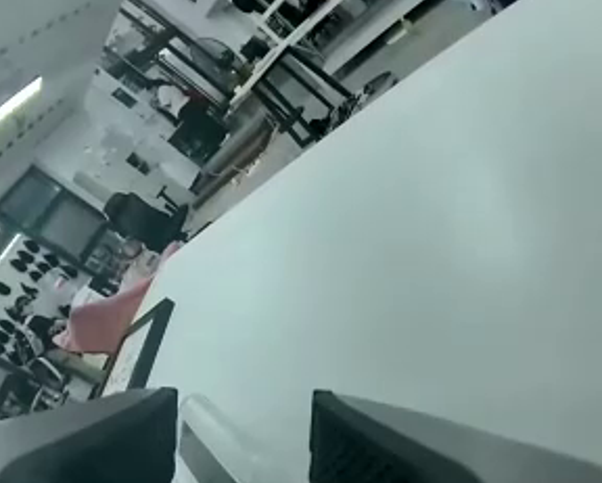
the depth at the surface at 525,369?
roughly 0.09 m

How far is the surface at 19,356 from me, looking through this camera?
roughly 2.88 m

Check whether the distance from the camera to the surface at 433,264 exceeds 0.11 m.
yep

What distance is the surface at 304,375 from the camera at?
roughly 0.16 m

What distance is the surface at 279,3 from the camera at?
roughly 2.57 m

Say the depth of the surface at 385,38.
roughly 2.84 m

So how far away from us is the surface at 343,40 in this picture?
roughly 3.08 m

